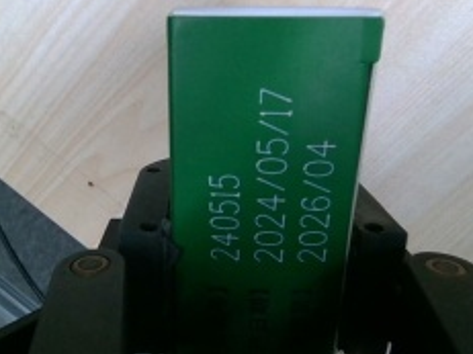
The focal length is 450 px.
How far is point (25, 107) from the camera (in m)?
0.240
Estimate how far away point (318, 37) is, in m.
0.065
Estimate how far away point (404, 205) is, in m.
0.238
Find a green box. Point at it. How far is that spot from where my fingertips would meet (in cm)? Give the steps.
Where the fingertips would meet: pixel (240, 203), depth ≈ 11.4 cm
Green box: pixel (271, 66), depth ≈ 6.7 cm
Ahead = object depth - fingertip depth = 6.7 - 11.4 = -4.7 cm
Right of the fingertips ≈ 0.1 cm
Down from the fingertips ≈ -2.4 cm
Straight-line distance = √(ahead² + right² + down²) = √((-4.7)² + 0.1² + (-2.4)²) = 5.3 cm
